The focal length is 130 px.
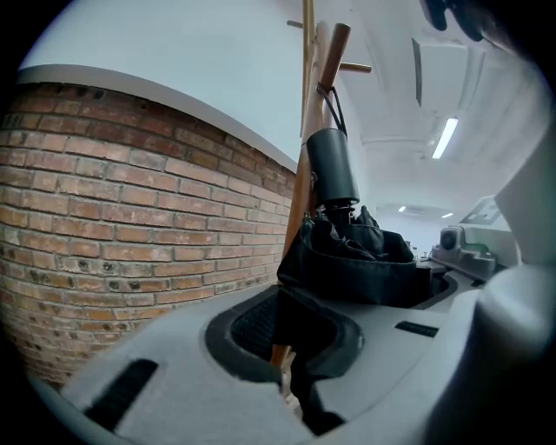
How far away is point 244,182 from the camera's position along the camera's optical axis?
559mm

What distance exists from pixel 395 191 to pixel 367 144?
207.6cm

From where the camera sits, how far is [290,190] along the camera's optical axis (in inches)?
31.71

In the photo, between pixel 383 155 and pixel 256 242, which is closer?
pixel 256 242

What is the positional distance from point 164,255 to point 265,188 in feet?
1.706

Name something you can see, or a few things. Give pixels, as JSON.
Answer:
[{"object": "pole", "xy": [305, 174]}, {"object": "handle", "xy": [334, 165]}]

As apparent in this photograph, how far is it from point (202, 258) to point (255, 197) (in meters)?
0.355

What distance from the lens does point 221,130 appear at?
0.437 meters

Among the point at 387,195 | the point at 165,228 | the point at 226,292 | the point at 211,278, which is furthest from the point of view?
the point at 387,195

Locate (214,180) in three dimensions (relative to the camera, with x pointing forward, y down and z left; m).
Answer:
(0.458, -0.159, 0.243)

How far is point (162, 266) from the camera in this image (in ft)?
1.152

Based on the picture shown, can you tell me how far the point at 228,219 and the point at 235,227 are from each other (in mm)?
52

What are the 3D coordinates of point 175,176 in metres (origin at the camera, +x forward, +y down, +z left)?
(0.355, -0.152, 0.336)

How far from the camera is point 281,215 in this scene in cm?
77.5

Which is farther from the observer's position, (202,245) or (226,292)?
(226,292)

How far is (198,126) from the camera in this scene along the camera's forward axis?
1.209 ft

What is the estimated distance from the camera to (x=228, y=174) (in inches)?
19.58

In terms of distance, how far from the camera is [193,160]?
1.269 ft
